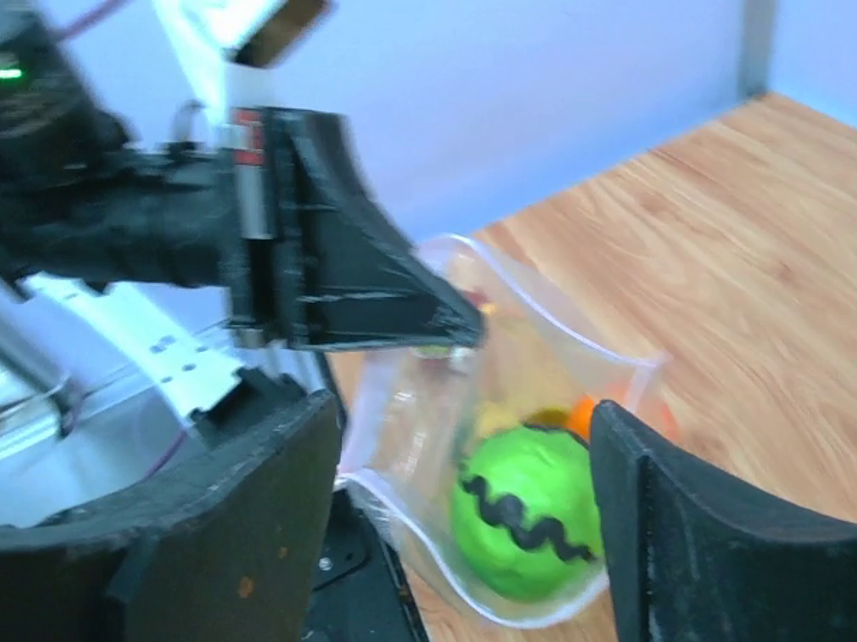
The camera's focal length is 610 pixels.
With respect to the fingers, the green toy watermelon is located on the right.
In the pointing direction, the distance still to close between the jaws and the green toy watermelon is 2.5 centimetres.
